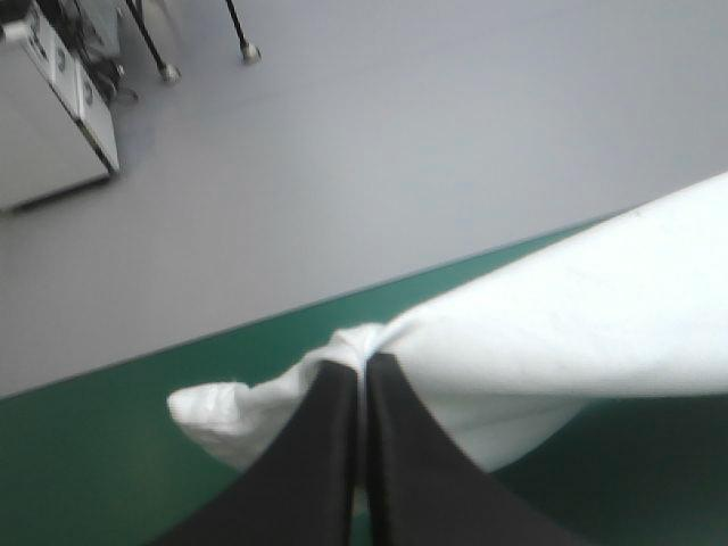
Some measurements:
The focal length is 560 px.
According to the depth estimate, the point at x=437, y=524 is 6 cm from the camera.
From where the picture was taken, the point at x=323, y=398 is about 10 cm away.
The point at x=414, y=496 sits 7 cm from the camera.
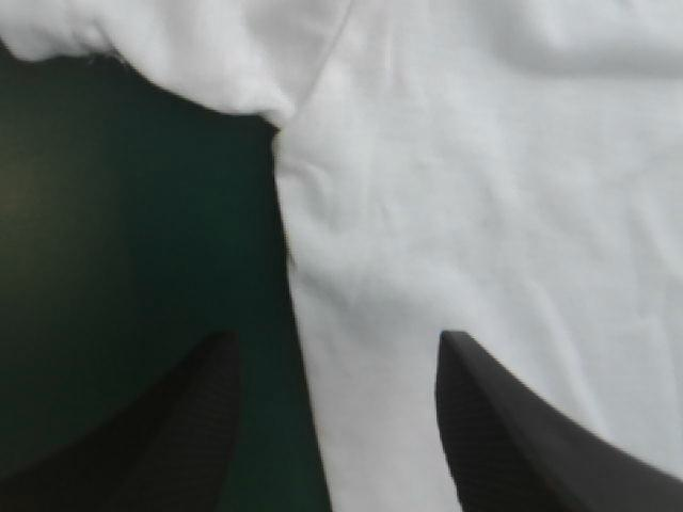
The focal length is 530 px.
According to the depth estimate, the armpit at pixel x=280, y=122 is 13 cm from the camera.
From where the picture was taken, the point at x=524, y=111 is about 14 cm away.
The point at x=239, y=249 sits 14 cm from the camera.
